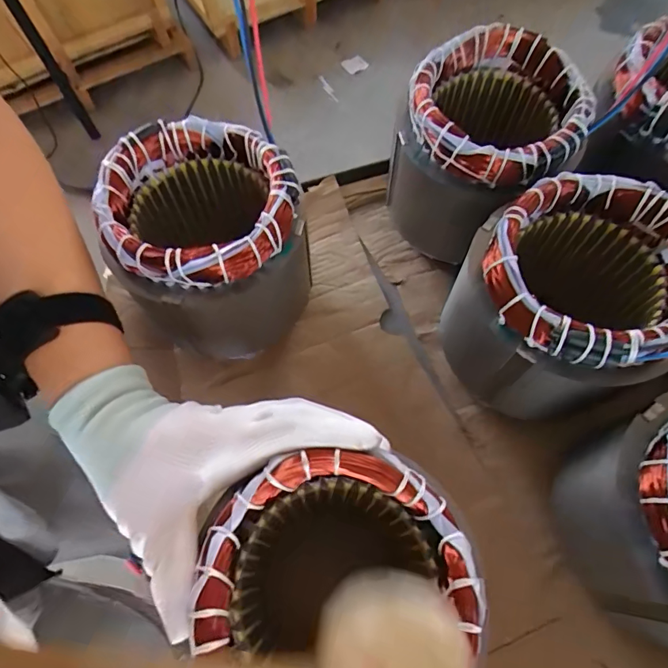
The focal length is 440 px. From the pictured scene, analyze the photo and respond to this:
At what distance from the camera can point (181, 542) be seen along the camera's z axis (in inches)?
8.71

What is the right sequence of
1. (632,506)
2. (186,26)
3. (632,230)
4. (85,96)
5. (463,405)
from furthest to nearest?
(186,26), (85,96), (463,405), (632,230), (632,506)

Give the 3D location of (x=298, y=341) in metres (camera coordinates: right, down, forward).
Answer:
(-0.035, 0.008, 0.442)

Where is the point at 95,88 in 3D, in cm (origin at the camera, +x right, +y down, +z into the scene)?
(-90.3, -93.1, 168.0)

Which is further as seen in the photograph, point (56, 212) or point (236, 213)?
point (236, 213)

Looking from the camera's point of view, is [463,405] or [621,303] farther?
[463,405]

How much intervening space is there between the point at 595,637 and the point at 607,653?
13 millimetres

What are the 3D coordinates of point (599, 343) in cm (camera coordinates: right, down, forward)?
(15.5, 0.6, 25.9)

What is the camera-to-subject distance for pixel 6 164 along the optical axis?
26.6 centimetres

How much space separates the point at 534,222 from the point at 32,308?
0.34m

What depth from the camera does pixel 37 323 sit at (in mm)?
266

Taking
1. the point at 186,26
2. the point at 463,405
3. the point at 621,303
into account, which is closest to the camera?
the point at 621,303

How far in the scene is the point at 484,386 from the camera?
1.177 ft

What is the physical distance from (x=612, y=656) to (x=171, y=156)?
504mm

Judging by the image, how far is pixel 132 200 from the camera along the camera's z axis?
34.2 centimetres

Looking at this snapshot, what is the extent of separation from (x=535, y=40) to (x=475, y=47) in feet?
0.16

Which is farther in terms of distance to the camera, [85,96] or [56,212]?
[85,96]

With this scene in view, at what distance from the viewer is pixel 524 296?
27.8 cm

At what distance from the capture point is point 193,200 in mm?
385

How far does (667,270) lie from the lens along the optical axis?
1.009 ft

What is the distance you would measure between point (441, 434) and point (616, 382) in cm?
15.9

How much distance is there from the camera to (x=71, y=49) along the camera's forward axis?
5.259 ft

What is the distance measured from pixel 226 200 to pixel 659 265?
338mm
